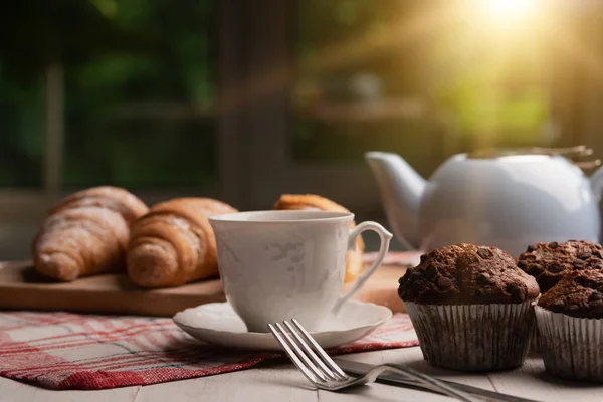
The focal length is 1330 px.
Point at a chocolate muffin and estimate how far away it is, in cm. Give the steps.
Pixel: (470, 308)
Opposite edges: (414, 267), (527, 349)
Span in the image = √((527 - 414)² + (349 - 267)²) = 140 px
True span ≈ 8.0 cm
Distance = focal length × true span / span in the image = 1330 × 8.0 / 140 = 76.0 cm
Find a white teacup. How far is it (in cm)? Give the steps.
Pixel: (287, 264)
Opposite edges: (219, 268), (386, 252)
Span in the image = √((386 - 219)² + (268 - 252)²) = 168 px
True span ≈ 10.3 cm
Distance = focal length × true span / span in the image = 1330 × 10.3 / 168 = 81.5 cm
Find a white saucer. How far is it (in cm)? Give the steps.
Pixel: (239, 337)
Opposite edges: (177, 325), (390, 315)
Span in the image = √((390 - 177)² + (325 - 315)²) = 213 px
True span ≈ 13.7 cm
Distance = focal length × true span / span in the image = 1330 × 13.7 / 213 = 85.5 cm
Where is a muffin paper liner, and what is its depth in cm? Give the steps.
Pixel: (473, 334)
Opposite edges: (415, 330), (531, 337)
Span in the image = √((531 - 415)² + (337 - 330)²) = 116 px
True span ≈ 6.6 cm
Distance = focal length × true span / span in the image = 1330 × 6.6 / 116 = 75.7 cm
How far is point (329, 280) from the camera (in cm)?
83.2
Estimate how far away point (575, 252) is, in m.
0.821
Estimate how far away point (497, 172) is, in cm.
103.0
